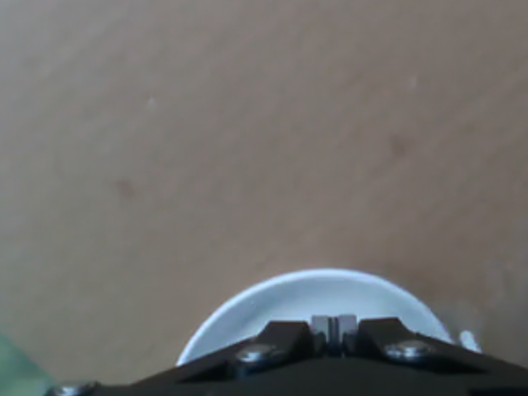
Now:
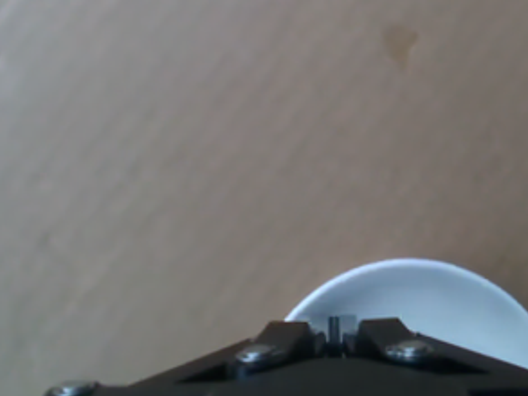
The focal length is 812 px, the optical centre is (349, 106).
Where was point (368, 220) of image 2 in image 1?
[235, 6]
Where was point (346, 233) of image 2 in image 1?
[210, 14]
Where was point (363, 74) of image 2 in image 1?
out of view
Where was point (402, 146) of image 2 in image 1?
out of view
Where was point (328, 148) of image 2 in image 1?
out of view
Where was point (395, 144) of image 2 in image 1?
out of view
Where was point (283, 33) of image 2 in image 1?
out of view
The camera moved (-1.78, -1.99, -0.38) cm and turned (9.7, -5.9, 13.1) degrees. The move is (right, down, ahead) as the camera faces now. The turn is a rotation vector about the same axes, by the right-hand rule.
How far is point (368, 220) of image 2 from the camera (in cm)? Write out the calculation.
Same point in image 1: (235, 6)
Lens distortion: small
Without the rotation = (235, 6) rotated by (-9.7, 5.9, -13.1) degrees = (315, 162)
Shift in y = 162 - 220 = -58 px
Pixels from centre = 162 - 106 = 56 px
Depth = (focal length × move down - pixels from centre × move ahead) / shift = (812 × (-1.99) - 56 × (-0.38)) / (-58) = (-1615.88 - (-21.28)) / (-58) = -1594.6 / (-58) = 27.5 cm
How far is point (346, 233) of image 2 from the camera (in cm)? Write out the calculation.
Same point in image 1: (210, 14)
Lens distortion: small
Without the rotation = (210, 14) rotated by (-9.7, 5.9, -13.1) degrees = (293, 175)
Shift in y = 175 - 233 = -58 px
Pixels from centre = 175 - 106 = 69 px
Depth = (focal length × move down - pixels from centre × move ahead) / shift = (812 × (-1.99) - 69 × (-0.38)) / (-58) = (-1615.88 - (-26.22)) / (-58) = -1589.66 / (-58) = 27.4 cm
